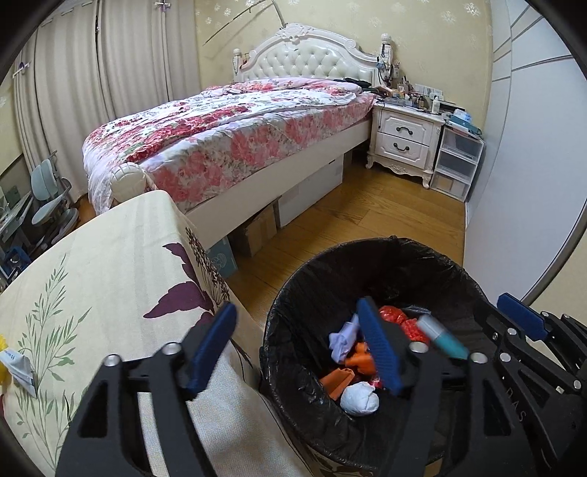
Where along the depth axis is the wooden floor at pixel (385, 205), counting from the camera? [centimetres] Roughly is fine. 130 cm.
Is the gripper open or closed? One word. Open
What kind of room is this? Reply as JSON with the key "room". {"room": "bedroom"}
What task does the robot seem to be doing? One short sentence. It seems to be dropping a teal item into a black-lined container.
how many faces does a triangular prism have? Five faces
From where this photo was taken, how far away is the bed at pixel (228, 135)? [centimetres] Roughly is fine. 60 cm.
